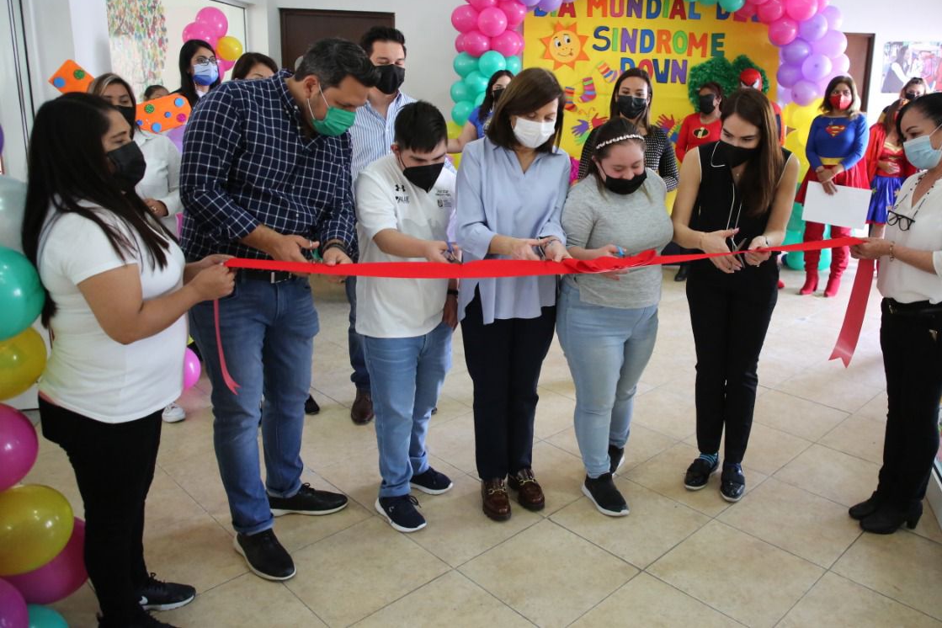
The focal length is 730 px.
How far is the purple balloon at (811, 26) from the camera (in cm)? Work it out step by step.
Edges: (797, 37), (827, 21)
Real span: about 28.6 cm
Apparent span = sqrt((827 - 797)^2 + (37 - 21)^2) = 34 px
Distance from the camera = focal length * real span / apparent span = 730 * 28.6 / 34 = 614.1 cm
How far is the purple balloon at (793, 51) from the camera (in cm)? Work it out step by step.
Edges: (780, 51), (811, 51)
Real span: about 26.1 cm
Apparent span = 811 - 780 = 31 px
Distance from the camera = focal length * real span / apparent span = 730 * 26.1 / 31 = 614.6 cm
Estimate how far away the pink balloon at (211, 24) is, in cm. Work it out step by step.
Edges: (200, 9), (227, 33)
Real span: about 26.1 cm
Apparent span = sqrt((227 - 200)^2 + (33 - 9)^2) = 36 px
Distance from the camera = focal length * real span / apparent span = 730 * 26.1 / 36 = 529.2 cm
